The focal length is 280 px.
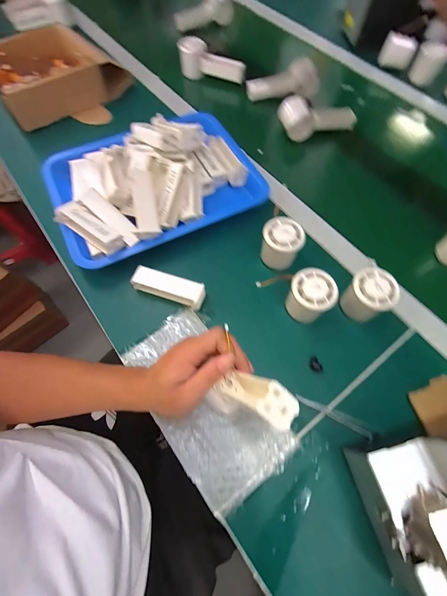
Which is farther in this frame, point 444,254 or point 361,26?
point 361,26

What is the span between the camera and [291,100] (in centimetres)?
54.3

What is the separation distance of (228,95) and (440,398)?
76.8 centimetres

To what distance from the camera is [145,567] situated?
13.71 inches

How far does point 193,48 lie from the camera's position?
602 mm

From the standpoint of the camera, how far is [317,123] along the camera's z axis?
54.2 centimetres

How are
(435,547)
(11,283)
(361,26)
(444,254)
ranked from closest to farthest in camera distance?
(435,547), (444,254), (361,26), (11,283)

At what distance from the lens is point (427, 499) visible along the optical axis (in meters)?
0.24

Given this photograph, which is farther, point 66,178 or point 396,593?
point 66,178

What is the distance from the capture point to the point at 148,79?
2.271 ft

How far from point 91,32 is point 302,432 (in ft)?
3.24

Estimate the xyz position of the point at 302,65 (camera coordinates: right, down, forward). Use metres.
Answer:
(0.165, -0.490, 0.583)

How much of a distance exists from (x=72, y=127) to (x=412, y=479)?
0.81m

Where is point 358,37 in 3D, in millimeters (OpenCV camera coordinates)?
(335, -646, 685)

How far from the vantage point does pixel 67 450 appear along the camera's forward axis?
13.62 inches

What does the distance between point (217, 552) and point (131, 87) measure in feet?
2.88

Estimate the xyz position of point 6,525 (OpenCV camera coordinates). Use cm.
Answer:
(-16.7, 17.5, 21.3)

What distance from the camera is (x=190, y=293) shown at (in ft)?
1.28

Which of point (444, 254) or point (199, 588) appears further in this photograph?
point (444, 254)

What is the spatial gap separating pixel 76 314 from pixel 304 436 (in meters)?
1.15

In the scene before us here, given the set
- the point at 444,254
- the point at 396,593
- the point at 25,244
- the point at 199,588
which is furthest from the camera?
the point at 25,244

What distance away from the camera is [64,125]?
589 mm

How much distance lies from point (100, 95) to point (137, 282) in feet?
1.52
